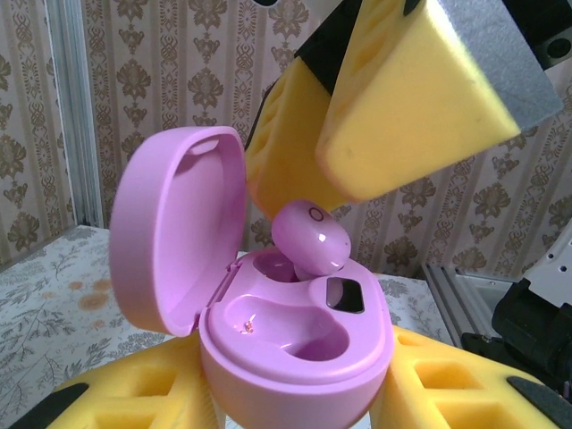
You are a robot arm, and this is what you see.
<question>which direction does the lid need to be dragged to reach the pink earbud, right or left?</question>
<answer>right</answer>
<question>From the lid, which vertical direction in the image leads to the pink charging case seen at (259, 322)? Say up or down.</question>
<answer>down</answer>
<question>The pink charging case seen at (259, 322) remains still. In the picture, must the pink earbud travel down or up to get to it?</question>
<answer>down</answer>
